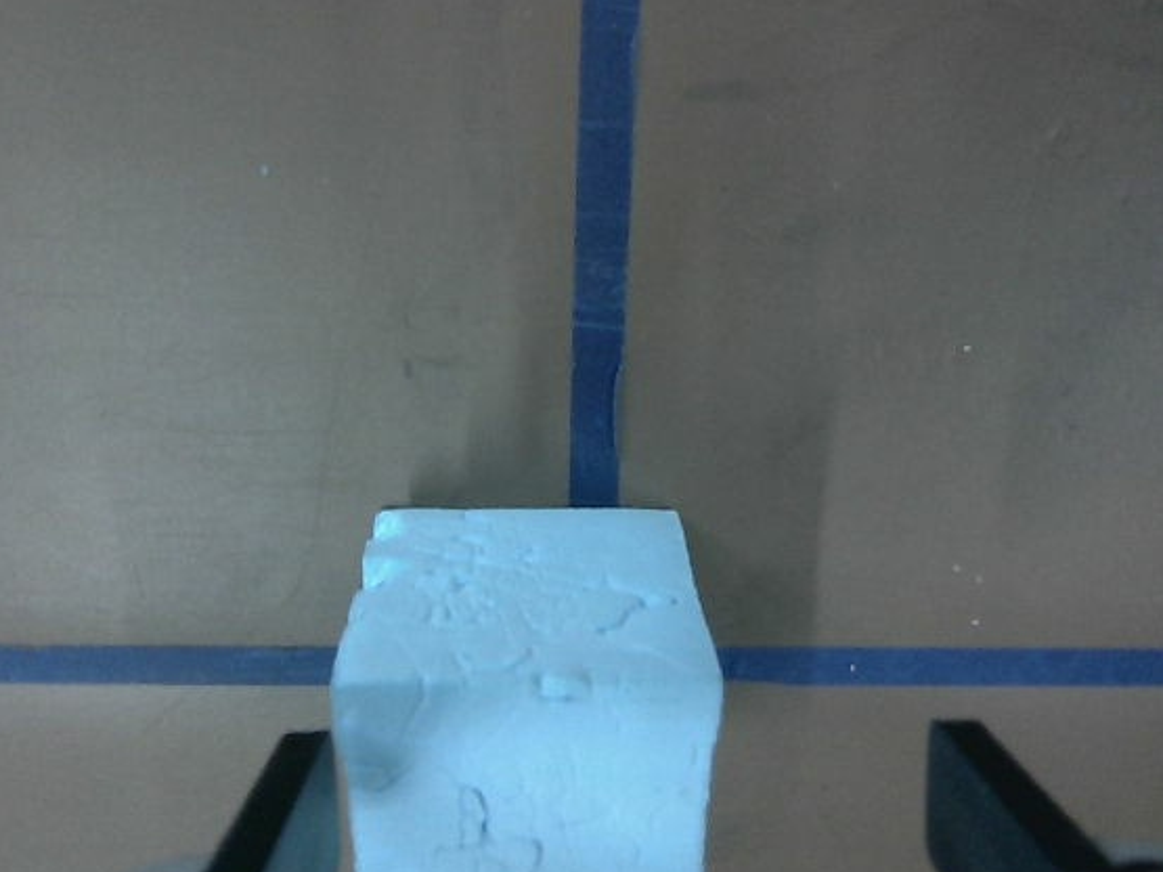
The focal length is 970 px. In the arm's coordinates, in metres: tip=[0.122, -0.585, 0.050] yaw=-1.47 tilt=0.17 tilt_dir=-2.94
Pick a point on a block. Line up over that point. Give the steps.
Block: pixel (529, 678)
Spot straight below the gripper: (625, 747)
Gap right in the picture ≈ -0.015 m
Gap up in the picture ≈ 0.020 m
Picture right, in the arm's axes = (cos(yaw), sin(yaw)) = (cos(-1.47), sin(-1.47)) = (0.101, -0.995)
Picture up, in the arm's axes = (-sin(yaw), cos(yaw)) = (0.995, 0.101)
Move = gap right × picture right + gap up × picture up = -0.015 × (0.101, -0.995) + 0.020 × (0.995, 0.101) = (0.018, 0.017) m
New position = tip + move = (0.122, -0.585) + (0.018, 0.017) = (0.140, -0.568) m
Distance to move = √(0.018² + 0.017²) = 0.025 m
Already lined up (within 0.02 m)? 0.025 ≥ 0.02, so no
